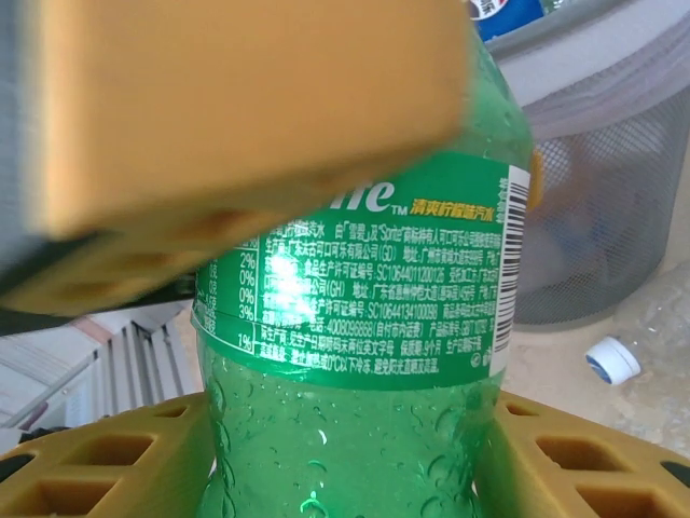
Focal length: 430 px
How far apart, point to point, are the white cap located at (613, 359) and the green bottle located at (356, 325) in centimetres? Answer: About 32.0 centimeters
Depth to the white cap, please. Give it in centimetres. Answer: About 30.2 centimeters
What distance separates the green bottle from the camera in centimetres? Answer: About 5.6 centimeters
Any idea how wide the white cap is in centimetres? Answer: About 2.8 centimeters
